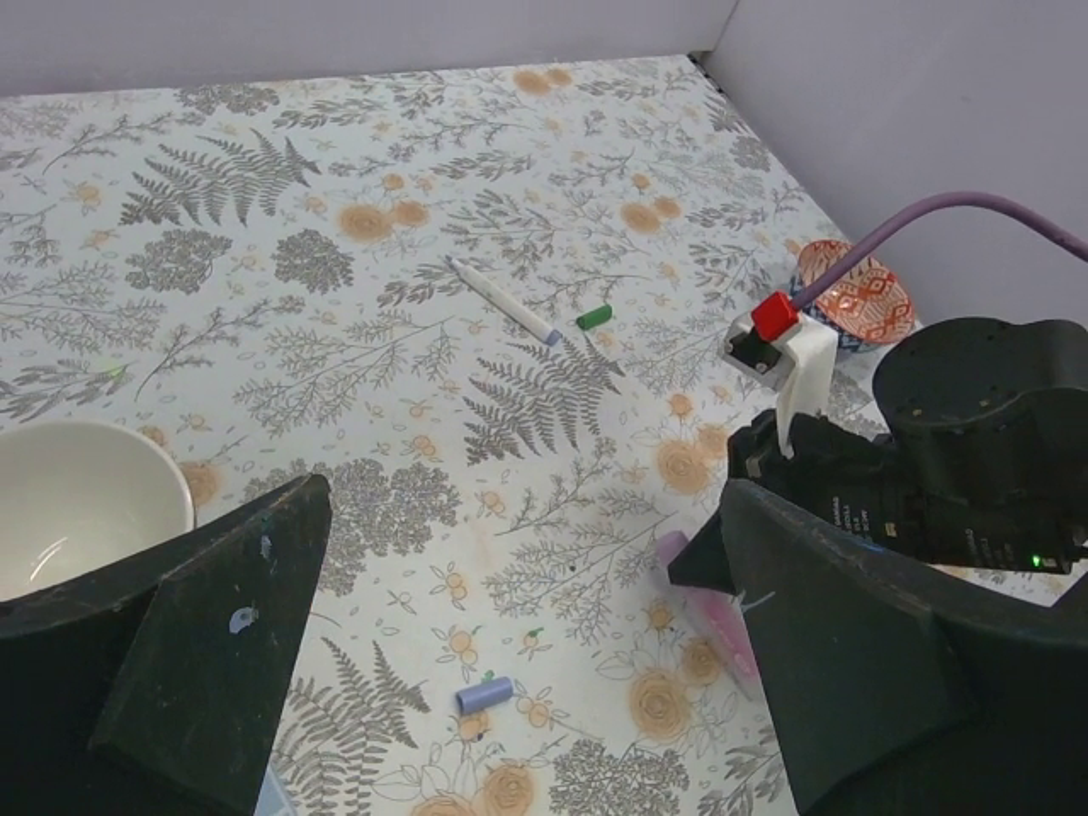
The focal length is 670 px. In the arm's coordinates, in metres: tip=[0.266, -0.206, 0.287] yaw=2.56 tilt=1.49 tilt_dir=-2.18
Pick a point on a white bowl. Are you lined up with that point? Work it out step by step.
White bowl: pixel (92, 493)
Where the gripper would land, going straight down: (375, 714)
Error right in the image ≈ -0.158 m
Error up in the image ≈ 0.083 m
Image right, in the arm's axes = (cos(yaw), sin(yaw)) = (cos(2.56), sin(2.56)) = (-0.836, 0.549)
Image up, in the arm's axes = (-sin(yaw), cos(yaw)) = (-0.549, -0.836)
Move = error right * image right + error up * image up = -0.158 * (-0.836, 0.549) + 0.083 * (-0.549, -0.836) = (0.087, -0.156) m
Target = tip + move = (0.266, -0.206) + (0.087, -0.156) = (0.353, -0.362) m
Distance to move = sqrt(0.087^2 + (-0.156)^2) = 0.179 m
Lined up (within 0.02 m)? 0.179 >= 0.02, so no
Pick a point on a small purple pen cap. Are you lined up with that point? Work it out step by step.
Small purple pen cap: pixel (493, 692)
Where the gripper would land, going straight down: (375, 714)
Error right in the image ≈ 0.062 m
Error up in the image ≈ 0.015 m
Image right, in the arm's axes = (cos(yaw), sin(yaw)) = (cos(2.56), sin(2.56)) = (-0.836, 0.549)
Image up, in the arm's axes = (-sin(yaw), cos(yaw)) = (-0.549, -0.836)
Move = error right * image right + error up * image up = 0.062 * (-0.836, 0.549) + 0.015 * (-0.549, -0.836) = (-0.060, 0.021) m
Target = tip + move = (0.266, -0.206) + (-0.060, 0.021) = (0.206, -0.185) m
Distance to move = sqrt((-0.060)^2 + 0.021^2) = 0.064 m
Lined up (within 0.02 m)? 0.064 >= 0.02, so no
